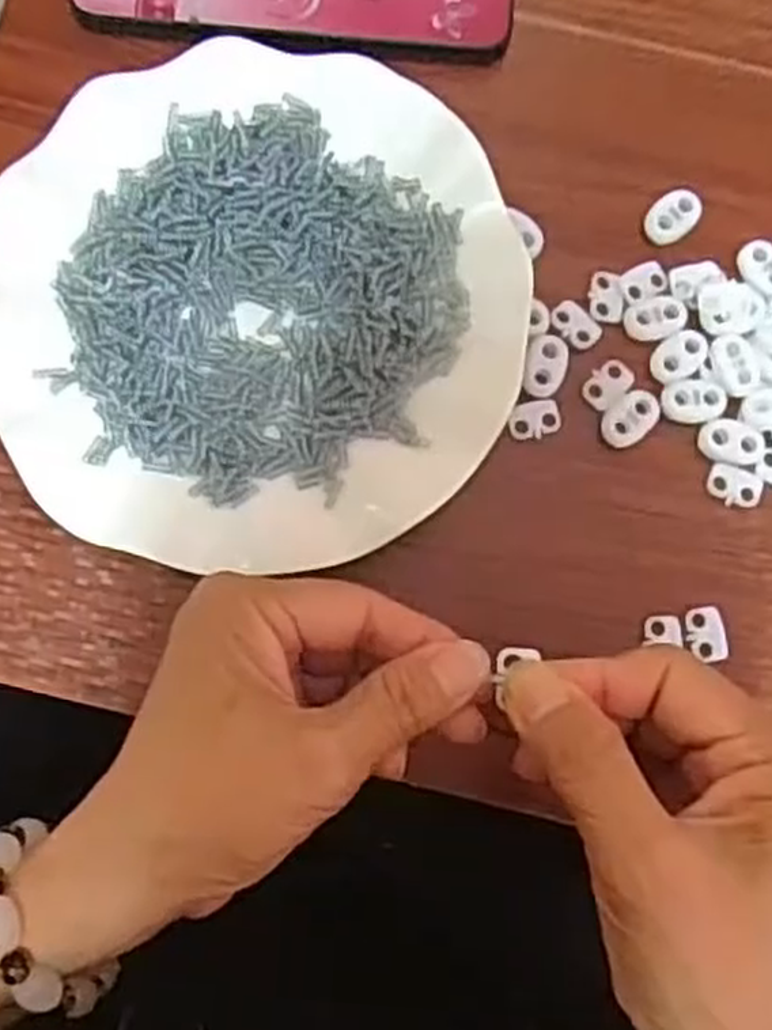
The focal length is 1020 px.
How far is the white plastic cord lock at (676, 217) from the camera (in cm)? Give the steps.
Edge pixels: (645, 236), (699, 197)
Actual size ≈ 2.5 cm
Size in pixels = √((699 - 645)² + (236 - 197)²) = 67 px
Depth = focal length × actual size / size in pixels = 1020 × 2.5 / 67 = 38.1 cm
